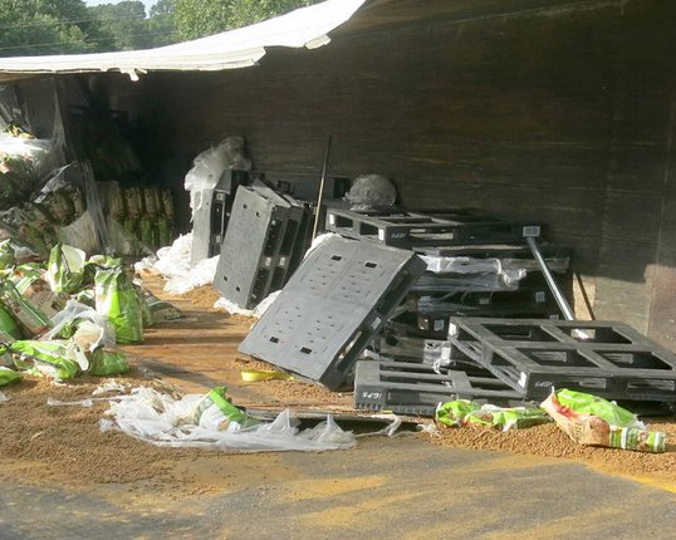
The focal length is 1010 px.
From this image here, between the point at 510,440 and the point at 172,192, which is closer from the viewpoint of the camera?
the point at 510,440

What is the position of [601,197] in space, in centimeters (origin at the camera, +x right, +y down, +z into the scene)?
(205, -56, 791)

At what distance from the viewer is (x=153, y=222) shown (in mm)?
14422

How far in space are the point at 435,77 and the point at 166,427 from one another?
16.7ft

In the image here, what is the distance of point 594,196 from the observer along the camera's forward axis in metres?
7.98

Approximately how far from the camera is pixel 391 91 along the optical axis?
10.3 meters

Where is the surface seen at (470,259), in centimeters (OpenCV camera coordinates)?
(103, -8, 787)

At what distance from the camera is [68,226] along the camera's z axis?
1312 cm

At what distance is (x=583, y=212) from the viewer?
812 cm

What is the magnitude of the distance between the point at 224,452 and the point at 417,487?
1.13 m

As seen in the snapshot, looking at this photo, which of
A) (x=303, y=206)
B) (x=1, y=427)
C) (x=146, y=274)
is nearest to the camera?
(x=1, y=427)

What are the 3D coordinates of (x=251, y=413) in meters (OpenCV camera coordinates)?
(-0.50, 0.84, 5.99)

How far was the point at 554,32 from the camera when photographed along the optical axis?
26.9 feet

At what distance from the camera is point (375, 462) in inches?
213

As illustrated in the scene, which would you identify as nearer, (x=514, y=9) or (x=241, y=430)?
(x=241, y=430)

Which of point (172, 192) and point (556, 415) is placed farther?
point (172, 192)

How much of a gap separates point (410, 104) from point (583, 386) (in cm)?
458

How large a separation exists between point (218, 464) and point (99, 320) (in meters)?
2.91

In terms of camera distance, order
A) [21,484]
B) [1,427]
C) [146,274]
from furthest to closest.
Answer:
[146,274]
[1,427]
[21,484]

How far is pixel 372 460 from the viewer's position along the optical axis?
5.45 meters

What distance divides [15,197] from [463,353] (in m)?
8.08

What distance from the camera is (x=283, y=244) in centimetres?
1051

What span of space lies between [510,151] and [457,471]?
13.8 feet
